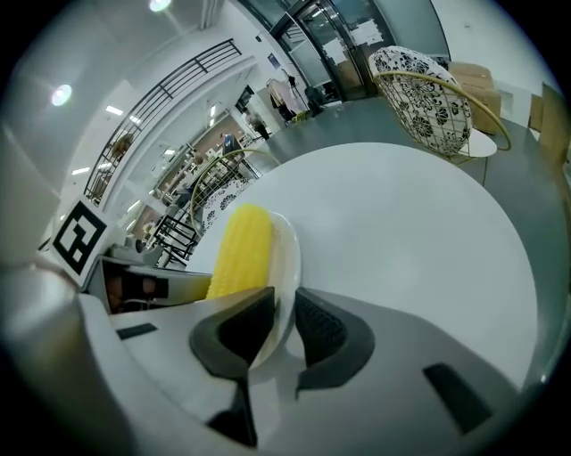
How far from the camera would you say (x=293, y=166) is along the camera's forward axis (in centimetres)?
25.2

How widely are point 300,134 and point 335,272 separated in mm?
3286

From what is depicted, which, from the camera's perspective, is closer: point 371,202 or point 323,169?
point 371,202

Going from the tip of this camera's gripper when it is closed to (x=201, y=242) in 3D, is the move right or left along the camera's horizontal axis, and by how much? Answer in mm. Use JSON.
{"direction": "left", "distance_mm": 197}

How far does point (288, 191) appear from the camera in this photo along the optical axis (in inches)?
8.62

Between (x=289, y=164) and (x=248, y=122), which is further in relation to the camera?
(x=248, y=122)

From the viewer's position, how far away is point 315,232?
5.77 inches

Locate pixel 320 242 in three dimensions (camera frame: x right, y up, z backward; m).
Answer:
(0.037, -0.019, -0.135)

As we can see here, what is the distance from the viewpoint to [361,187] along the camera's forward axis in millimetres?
141

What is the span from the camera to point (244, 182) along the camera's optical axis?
72.1 centimetres

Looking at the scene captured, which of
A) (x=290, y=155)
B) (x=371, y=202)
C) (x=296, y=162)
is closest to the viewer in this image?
(x=371, y=202)

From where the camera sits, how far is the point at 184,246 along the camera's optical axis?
7.736 ft

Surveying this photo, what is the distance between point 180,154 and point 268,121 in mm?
2964

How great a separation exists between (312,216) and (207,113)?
538.0 centimetres

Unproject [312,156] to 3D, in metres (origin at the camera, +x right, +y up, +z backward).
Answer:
(0.052, 0.126, -0.234)

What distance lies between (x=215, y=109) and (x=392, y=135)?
4.99 m

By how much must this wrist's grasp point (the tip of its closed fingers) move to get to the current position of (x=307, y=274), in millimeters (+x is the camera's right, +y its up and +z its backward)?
(29, 4, -17)

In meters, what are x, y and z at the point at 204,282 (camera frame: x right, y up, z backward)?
(-0.088, -0.065, -0.129)

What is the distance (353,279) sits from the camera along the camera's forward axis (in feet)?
0.32

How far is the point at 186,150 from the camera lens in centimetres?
327.6

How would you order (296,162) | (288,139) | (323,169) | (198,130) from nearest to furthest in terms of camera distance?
(323,169) → (296,162) → (288,139) → (198,130)

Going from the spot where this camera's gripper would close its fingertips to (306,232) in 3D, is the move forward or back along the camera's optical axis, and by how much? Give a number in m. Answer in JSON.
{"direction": "forward", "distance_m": 0.047}

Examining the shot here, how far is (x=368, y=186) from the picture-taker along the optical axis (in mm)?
137

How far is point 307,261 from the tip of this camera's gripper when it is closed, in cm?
4.2

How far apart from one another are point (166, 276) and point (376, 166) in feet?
0.84

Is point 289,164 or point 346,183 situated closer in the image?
point 346,183

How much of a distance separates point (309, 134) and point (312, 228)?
2999 mm
